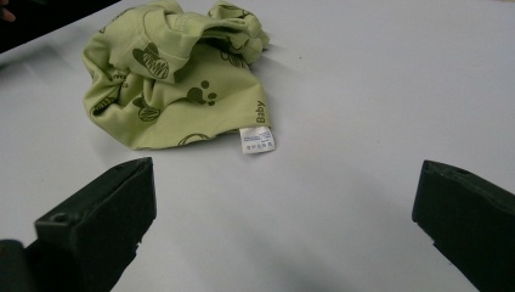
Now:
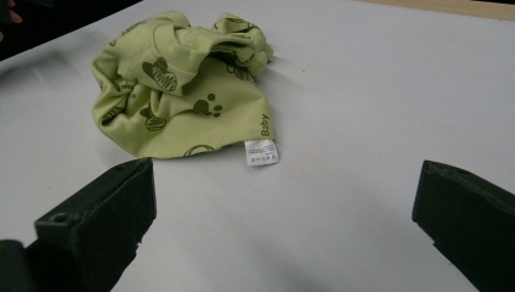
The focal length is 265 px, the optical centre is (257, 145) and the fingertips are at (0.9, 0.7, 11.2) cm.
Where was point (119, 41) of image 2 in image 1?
[109, 28]
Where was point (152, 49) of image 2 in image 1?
[142, 34]
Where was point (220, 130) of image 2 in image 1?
[215, 118]
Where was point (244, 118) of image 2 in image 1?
[239, 105]
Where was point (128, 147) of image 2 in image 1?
[121, 138]
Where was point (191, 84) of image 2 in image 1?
[184, 71]
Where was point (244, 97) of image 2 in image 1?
[239, 84]
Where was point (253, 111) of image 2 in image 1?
[248, 98]
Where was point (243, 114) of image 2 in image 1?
[238, 102]
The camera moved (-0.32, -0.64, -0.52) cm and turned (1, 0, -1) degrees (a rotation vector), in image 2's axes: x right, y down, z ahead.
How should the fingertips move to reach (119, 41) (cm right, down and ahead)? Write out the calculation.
Same point in image 1: (109, 28)
Lens distortion: small, but the point shifts too little to triangulate reliably
Depth: about 21.0 cm
Right of the camera = (x - centre x) * depth / focal length = (119 - 257) * 21.0 / 265 = -10.9 cm
Down from the camera = (y - centre y) * depth / focal length = (41 - 145) * 21.0 / 265 = -8.2 cm
Offset = (right, down, depth) - fingertips = (-10.9, -8.2, 21.0) - (0.9, 0.7, 11.2) = (-11.8, -8.9, 9.8) cm
Would the fingertips close on that exact spot? no
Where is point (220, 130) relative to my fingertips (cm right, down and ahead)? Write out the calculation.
Same point in image 1: (215, 118)
Lens distortion: small
Without the rotation = (215, 118) rotated by (-1, 0, 1) degrees = (216, 122)
Parallax in y = 122 - 130 = -8 px, too small to triangulate
Depth: about 22.3 cm
Right of the camera = (x - centre x) * depth / focal length = (220 - 257) * 22.3 / 265 = -3.1 cm
Down from the camera = (y - centre y) * depth / focal length = (130 - 145) * 22.3 / 265 = -1.3 cm
Offset = (right, down, depth) - fingertips = (-3.1, -1.3, 22.3) - (0.9, 0.7, 11.2) = (-4.0, -2.0, 11.1) cm
Would the fingertips close on that exact spot? no
